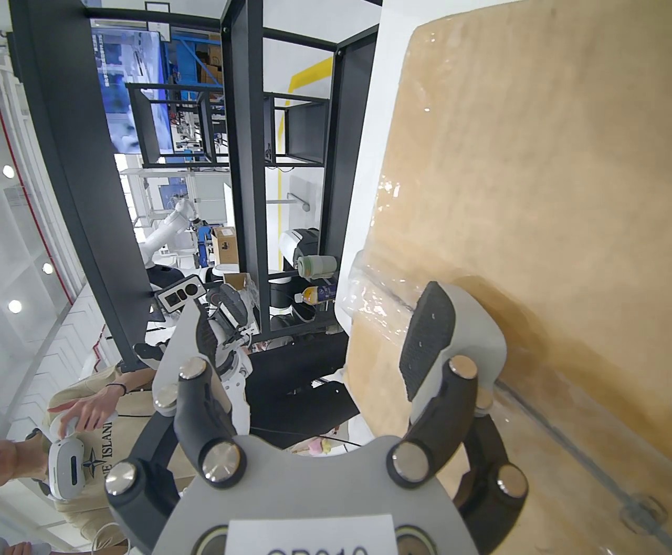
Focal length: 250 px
Prompt: what depth is the spot at pixel (468, 99) at
Measure in cm. Number only.
Response: 9.0

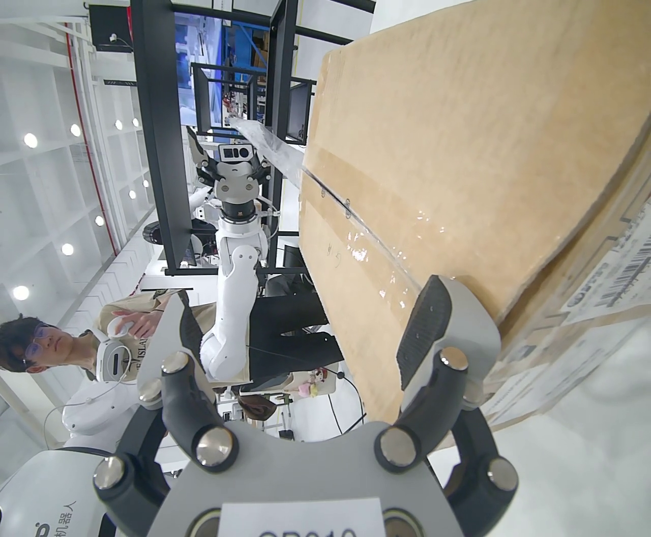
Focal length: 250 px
Prompt: what depth is the spot at pixel (459, 131) at
Measure in cm. Number only.
Response: 9.5

